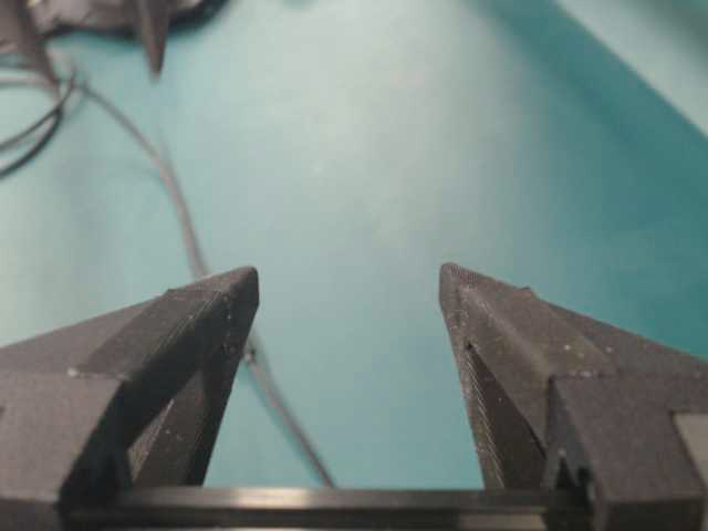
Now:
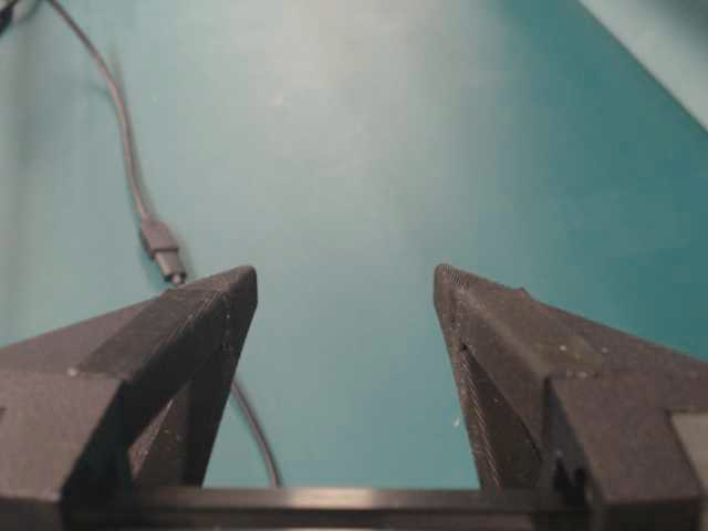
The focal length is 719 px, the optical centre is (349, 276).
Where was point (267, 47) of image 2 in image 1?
[301, 116]
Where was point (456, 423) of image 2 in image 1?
hidden
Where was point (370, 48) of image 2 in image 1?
[397, 105]
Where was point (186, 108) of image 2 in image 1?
[235, 189]
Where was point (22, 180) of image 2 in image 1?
[99, 279]
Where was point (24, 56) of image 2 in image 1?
[82, 155]
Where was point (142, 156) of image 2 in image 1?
[202, 242]
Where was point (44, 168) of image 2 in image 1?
[117, 264]
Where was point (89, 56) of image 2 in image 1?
[140, 147]
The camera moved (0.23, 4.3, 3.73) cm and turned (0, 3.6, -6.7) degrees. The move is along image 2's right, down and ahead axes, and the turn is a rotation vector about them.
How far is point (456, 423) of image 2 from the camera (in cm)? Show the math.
Match in image 1: hidden, so can't triangulate
Estimated depth: about 34.6 cm
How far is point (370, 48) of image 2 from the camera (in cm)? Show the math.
Match in image 1: (397, 105)
Lens distortion: small
With the camera's turn undone = (397, 105) rotated by (0, -3.6, 6.7) degrees = (371, 110)
Disparity in y = 110 - 48 = 62 px
Pixels from centre = 110 - 276 = -166 px
Depth = (focal length * move down - pixels from centre * move ahead) / disparity = (719 * 4.3 - (-166) * 3.73) / 62 = (3091.7 - (-619.18)) / 62 = 3710.88 / 62 = 59.9 cm
